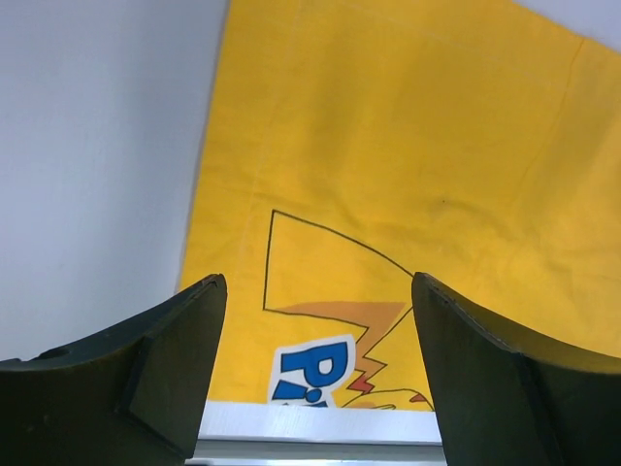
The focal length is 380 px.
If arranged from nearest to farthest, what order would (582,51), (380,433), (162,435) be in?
(162,435)
(582,51)
(380,433)

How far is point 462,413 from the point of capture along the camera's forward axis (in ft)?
0.317

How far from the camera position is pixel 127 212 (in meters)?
0.280

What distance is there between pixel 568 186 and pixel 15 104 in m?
0.453

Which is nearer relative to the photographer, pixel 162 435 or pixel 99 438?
pixel 99 438

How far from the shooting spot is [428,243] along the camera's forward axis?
13.69 inches

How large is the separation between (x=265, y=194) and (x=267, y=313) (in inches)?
4.25

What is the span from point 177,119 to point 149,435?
0.228 m

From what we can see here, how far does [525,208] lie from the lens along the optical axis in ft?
1.172

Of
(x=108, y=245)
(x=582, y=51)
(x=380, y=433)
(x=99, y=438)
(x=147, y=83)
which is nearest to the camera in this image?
(x=99, y=438)

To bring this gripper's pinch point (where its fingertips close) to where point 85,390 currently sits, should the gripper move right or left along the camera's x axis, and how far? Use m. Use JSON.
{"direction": "left", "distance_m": 0.038}

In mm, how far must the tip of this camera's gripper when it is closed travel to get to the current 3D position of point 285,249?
171

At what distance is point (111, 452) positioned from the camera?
0.238ft

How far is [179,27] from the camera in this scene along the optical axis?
0.805 ft

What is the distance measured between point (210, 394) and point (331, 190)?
0.222 meters

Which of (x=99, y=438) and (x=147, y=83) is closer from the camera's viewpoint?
(x=99, y=438)

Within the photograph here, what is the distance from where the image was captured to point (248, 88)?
268mm

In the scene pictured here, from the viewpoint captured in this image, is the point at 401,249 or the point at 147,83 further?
the point at 401,249

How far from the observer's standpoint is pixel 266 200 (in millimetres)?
300

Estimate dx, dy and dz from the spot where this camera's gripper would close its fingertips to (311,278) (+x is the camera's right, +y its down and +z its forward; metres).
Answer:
(-0.004, 0.020, 0.185)

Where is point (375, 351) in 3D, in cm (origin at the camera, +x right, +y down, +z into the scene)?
(6.1, 11.9, 38.2)

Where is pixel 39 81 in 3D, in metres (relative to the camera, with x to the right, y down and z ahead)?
(-0.176, -0.097, 0.239)

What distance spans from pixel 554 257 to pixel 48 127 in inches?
18.01

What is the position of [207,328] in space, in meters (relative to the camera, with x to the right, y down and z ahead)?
(-0.036, 0.031, 0.124)

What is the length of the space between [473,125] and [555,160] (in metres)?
0.097

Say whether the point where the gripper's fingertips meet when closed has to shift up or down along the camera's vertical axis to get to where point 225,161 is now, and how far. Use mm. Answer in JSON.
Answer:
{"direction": "up", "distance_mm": 73}

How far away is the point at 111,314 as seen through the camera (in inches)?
12.03
